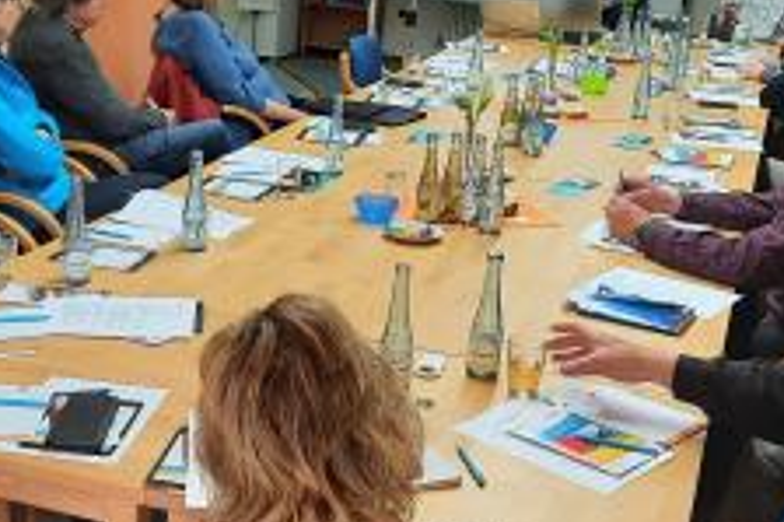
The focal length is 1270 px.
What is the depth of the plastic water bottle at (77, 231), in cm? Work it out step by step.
Edge pixels: (75, 174), (82, 287)
True size ~ 23.8 cm
Size in the image = sqrt((82 - 75)**2 + (287 - 174)**2) = 113 px
Distance = focal length * true size / size in the image = 1270 * 23.8 / 113 = 267.5 cm
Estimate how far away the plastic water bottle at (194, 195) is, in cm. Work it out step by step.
Edge pixels: (198, 150), (193, 252)
True size ~ 23.1 cm
Size in the image = sqrt((198 - 193)**2 + (252 - 150)**2) = 102 px
Distance = focal length * true size / size in the image = 1270 * 23.1 / 102 = 287.6 cm
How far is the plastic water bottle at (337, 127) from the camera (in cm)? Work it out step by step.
Edge pixels: (336, 94), (336, 172)
True size ~ 23.6 cm
Size in the image = 172 - 94 = 78 px
Distance = focal length * true size / size in the image = 1270 * 23.6 / 78 = 384.3 cm
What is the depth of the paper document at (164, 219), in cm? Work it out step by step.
Edge pixels: (92, 223), (253, 222)
True size ~ 38.5 cm
Size in the image = sqrt((253 - 92)**2 + (223 - 222)**2) = 161 px
Distance = focal length * true size / size in the image = 1270 * 38.5 / 161 = 303.7 cm
